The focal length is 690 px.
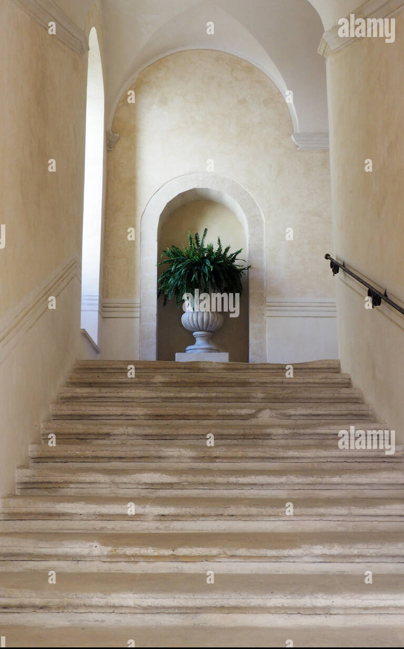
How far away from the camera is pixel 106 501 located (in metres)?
4.19

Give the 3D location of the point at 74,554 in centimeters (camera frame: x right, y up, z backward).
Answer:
(-69, -124, -372)

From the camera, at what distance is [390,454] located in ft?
15.9

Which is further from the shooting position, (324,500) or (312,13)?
(312,13)

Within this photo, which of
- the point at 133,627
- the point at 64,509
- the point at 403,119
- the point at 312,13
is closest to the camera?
the point at 133,627

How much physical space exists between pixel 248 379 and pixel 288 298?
4.59 meters

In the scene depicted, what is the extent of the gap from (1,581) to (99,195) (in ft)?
23.7

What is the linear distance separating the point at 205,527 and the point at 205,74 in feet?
28.0

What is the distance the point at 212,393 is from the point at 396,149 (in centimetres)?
240

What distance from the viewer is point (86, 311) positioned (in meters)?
9.80

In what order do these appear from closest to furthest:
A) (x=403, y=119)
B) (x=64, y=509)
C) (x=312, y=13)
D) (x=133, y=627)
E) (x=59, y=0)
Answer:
(x=133, y=627)
(x=64, y=509)
(x=403, y=119)
(x=59, y=0)
(x=312, y=13)

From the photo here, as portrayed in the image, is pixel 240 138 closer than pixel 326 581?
No

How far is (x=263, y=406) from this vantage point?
552cm

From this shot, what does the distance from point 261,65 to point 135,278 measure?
3899mm

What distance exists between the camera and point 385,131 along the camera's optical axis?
535cm

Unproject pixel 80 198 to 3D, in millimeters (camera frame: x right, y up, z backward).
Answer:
(-1230, 1276, -7004)

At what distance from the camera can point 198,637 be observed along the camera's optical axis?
2.95 meters

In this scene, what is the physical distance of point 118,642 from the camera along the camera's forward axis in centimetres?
287

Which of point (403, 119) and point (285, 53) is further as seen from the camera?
point (285, 53)

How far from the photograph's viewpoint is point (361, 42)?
5983 millimetres

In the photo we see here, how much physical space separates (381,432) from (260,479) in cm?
114

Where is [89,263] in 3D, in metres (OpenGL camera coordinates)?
(-1.59, 0.86, -9.82)

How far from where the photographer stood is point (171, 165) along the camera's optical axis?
10.7m
